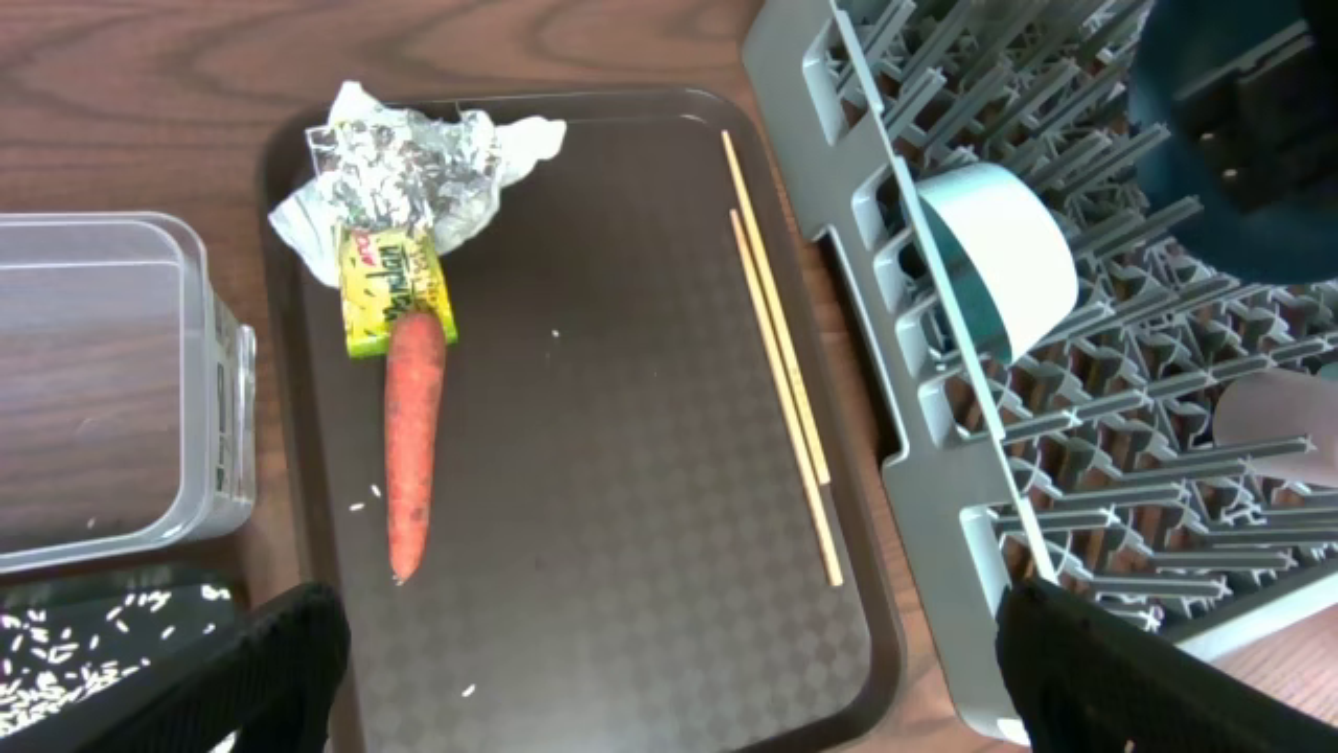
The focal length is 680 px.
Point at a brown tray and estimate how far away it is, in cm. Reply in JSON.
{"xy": [615, 618], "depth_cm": 36.0}
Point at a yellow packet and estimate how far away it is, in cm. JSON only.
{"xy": [391, 283], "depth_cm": 36.7}
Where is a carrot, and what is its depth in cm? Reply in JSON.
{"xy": [414, 369], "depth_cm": 34.3}
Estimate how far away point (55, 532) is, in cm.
31.1
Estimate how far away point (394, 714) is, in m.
0.324
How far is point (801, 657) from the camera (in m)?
0.378
